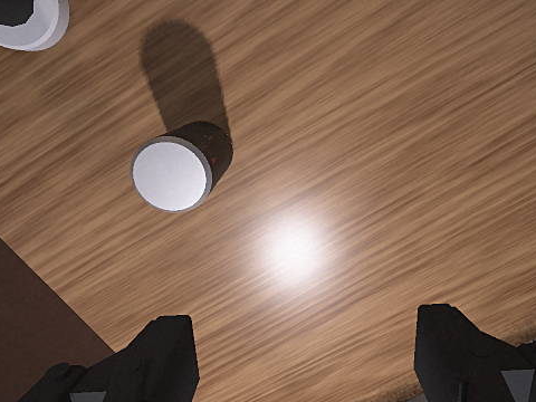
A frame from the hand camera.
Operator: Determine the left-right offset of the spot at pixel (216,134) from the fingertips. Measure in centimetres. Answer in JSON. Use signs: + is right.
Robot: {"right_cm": -8.6}
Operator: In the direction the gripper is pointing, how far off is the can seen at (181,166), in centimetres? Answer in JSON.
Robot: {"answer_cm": 20.2}
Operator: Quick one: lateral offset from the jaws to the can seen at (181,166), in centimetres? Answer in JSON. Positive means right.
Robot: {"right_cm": -9.8}
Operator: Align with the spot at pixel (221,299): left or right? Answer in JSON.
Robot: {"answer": "left"}
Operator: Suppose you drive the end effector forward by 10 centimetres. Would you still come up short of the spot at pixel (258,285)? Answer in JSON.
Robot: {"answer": true}
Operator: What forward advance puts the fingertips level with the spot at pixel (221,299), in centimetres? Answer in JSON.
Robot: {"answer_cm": 33.2}
